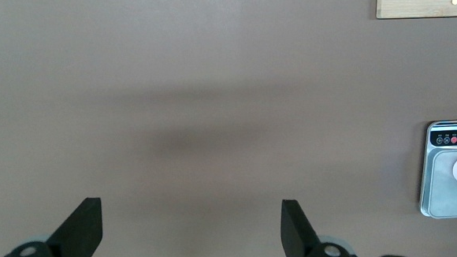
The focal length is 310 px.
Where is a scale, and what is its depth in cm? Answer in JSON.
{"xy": [441, 170], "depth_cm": 59.1}
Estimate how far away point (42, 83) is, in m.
0.56
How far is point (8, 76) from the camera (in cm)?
55.6
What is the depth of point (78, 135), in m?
0.58
